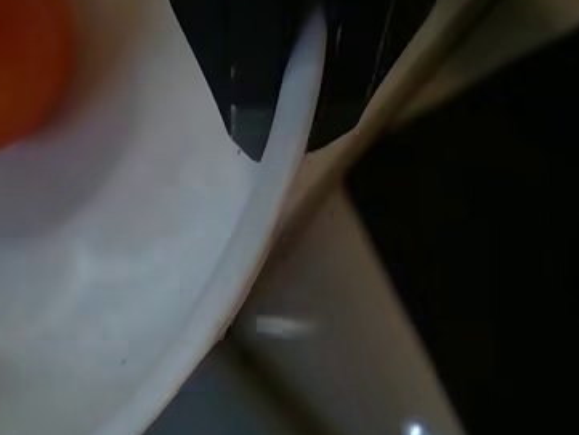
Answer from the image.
Input: Please give distance of the surface at 348,270 from the surface at 130,419.
A: 67.6 cm
B: 42.0 cm
Output: A
Input: Which one is more distant from the lens: the surface at 130,419 or the surface at 305,414?
A: the surface at 305,414
B: the surface at 130,419
Output: A
Input: Between the surface at 374,333 and the surface at 66,259, what's the distance?
A: 95.5 cm
B: 61.6 cm
Output: B
Input: What's the range from the camera to the surface at 66,259?
A: 6.0 cm
B: 8.9 cm
C: 13.2 cm
Output: C
Input: What's the range from the camera to the surface at 374,333?
A: 47.3 cm
B: 109.7 cm
C: 31.0 cm
D: 72.0 cm
Output: D
